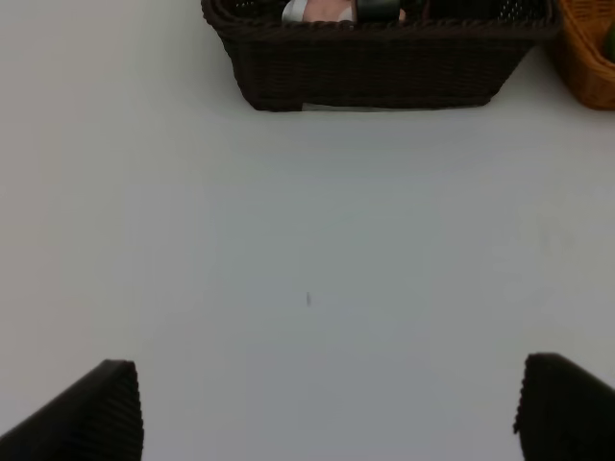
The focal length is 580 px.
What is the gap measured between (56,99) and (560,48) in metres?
0.52

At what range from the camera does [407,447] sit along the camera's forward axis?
14.22 inches

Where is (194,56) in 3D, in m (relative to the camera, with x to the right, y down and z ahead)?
(-0.121, -0.182, 0.605)

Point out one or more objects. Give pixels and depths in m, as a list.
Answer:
- dark basket (375,72): 0.517 m

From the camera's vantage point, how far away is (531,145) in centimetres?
55.5

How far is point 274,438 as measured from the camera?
0.36 metres

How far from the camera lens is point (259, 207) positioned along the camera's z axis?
1.570ft

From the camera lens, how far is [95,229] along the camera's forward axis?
451 millimetres

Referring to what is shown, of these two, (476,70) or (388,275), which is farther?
(476,70)

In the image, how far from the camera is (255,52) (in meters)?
0.49

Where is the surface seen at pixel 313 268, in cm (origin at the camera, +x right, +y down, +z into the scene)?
(0.1, 2.7, 44.4)

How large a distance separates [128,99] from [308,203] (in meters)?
0.21

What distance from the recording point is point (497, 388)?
0.39 meters

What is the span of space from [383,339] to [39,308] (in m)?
0.24

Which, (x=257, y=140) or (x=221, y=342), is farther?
(x=257, y=140)

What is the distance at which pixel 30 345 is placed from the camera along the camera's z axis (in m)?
0.39

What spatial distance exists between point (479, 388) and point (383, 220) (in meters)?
0.15

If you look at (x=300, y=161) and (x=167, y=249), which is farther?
(x=300, y=161)
